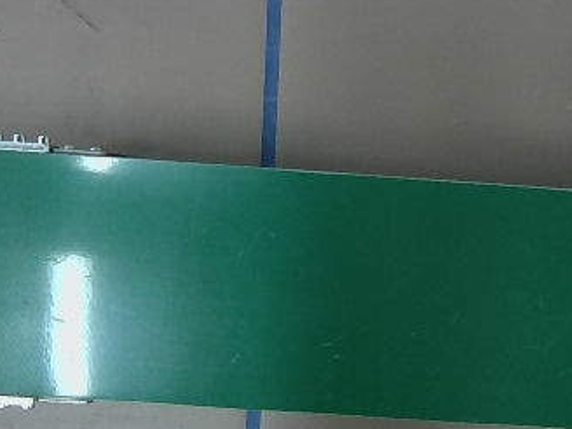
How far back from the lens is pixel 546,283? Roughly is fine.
Approx. 49 centimeters

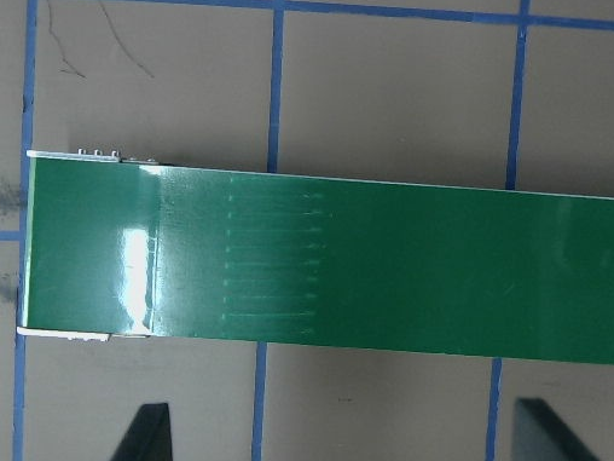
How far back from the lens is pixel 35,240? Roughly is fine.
Approx. 48 centimeters

